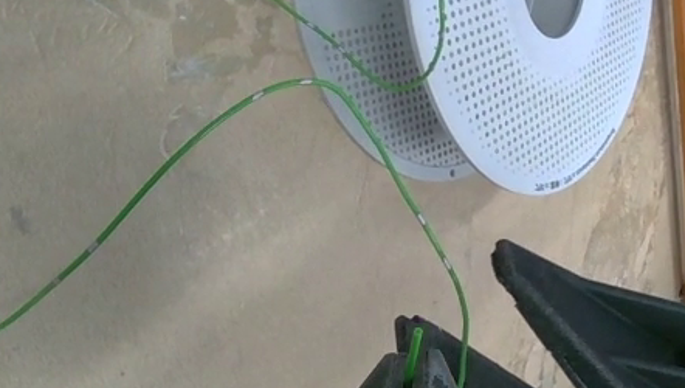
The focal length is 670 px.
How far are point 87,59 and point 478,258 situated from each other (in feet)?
0.784

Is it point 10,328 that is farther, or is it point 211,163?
point 211,163

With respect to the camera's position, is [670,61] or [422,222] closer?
[422,222]

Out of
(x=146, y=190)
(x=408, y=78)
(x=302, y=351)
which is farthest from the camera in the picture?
(x=408, y=78)

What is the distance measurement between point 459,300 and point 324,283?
104 mm

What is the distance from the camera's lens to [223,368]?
28.3 cm

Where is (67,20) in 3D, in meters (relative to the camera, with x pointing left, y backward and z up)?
(0.085, -0.231, 0.054)

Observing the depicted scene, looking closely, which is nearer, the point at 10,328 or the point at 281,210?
the point at 10,328

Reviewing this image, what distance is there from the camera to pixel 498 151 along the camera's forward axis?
28.1 centimetres

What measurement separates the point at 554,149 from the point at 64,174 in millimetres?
205

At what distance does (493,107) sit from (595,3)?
96 mm

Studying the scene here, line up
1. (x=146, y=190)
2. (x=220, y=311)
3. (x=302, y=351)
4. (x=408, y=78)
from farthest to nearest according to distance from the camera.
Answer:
(x=408, y=78) → (x=302, y=351) → (x=220, y=311) → (x=146, y=190)

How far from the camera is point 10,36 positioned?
22.2cm

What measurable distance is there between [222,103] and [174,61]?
2.4 centimetres

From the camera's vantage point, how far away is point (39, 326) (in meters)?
0.235

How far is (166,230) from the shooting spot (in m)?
0.260

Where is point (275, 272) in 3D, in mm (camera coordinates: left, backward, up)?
(28, -294, -34)

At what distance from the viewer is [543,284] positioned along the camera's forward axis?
150 millimetres

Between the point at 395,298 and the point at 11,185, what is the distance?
187mm

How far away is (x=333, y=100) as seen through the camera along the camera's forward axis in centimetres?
30.4

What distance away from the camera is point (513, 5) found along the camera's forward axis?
277mm

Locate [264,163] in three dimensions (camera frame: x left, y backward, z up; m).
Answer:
(0.031, -0.286, 0.012)

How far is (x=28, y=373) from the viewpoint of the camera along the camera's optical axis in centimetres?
23.3
